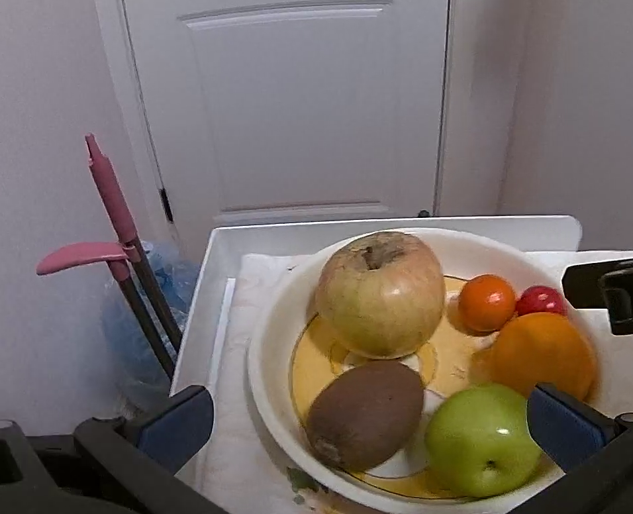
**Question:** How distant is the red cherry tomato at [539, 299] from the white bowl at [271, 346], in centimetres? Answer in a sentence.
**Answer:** The distance of the white bowl at [271, 346] from the red cherry tomato at [539, 299] is about 15.7 centimeters.

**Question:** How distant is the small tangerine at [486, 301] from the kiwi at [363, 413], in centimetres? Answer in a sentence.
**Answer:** The distance of the kiwi at [363, 413] from the small tangerine at [486, 301] is about 11.1 centimeters.

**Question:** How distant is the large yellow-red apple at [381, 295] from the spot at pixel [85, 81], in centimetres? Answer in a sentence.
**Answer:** The distance of the spot at pixel [85, 81] from the large yellow-red apple at [381, 295] is about 100.7 centimeters.

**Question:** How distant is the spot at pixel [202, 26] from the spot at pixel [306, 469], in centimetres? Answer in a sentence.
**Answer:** The distance of the spot at pixel [306, 469] from the spot at pixel [202, 26] is about 108.0 centimeters.

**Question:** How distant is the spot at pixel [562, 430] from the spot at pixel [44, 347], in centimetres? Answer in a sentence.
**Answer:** The distance of the spot at pixel [44, 347] from the spot at pixel [562, 430] is about 90.7 centimeters.

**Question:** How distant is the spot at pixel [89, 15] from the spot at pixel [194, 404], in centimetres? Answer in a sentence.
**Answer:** The distance of the spot at pixel [194, 404] from the spot at pixel [89, 15] is about 112.3 centimeters.

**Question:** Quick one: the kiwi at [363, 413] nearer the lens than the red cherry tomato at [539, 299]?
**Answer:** Yep

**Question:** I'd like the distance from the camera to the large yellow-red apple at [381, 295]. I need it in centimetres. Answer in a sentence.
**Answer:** Looking through the camera, the large yellow-red apple at [381, 295] is about 24.6 centimeters away.

